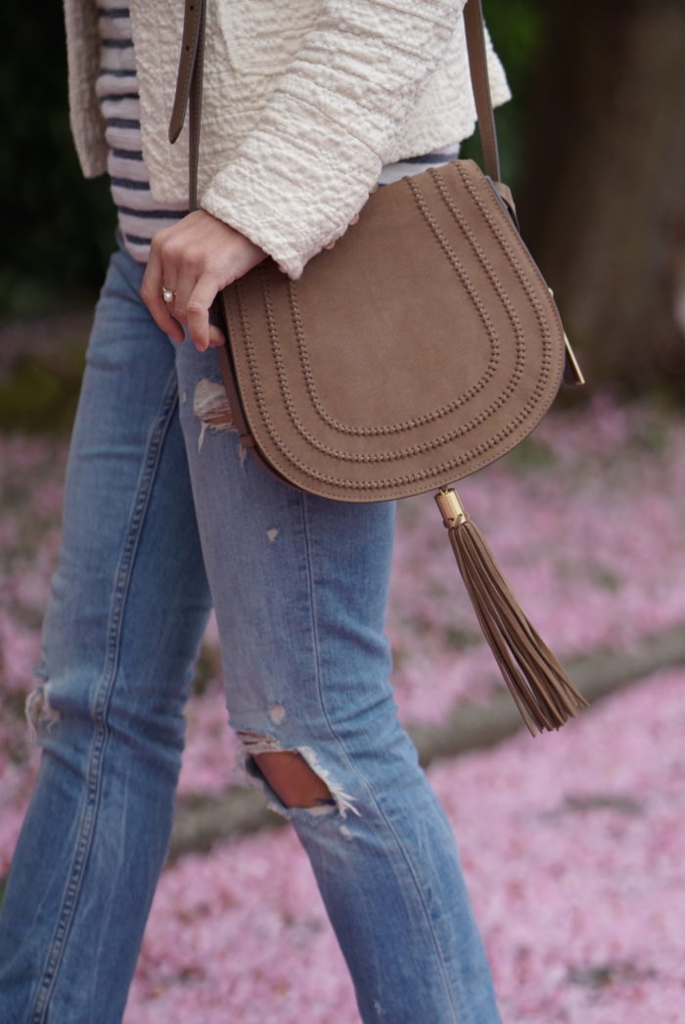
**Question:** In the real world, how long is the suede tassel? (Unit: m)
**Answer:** 0.18 m

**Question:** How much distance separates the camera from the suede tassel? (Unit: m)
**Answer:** 1.24 m

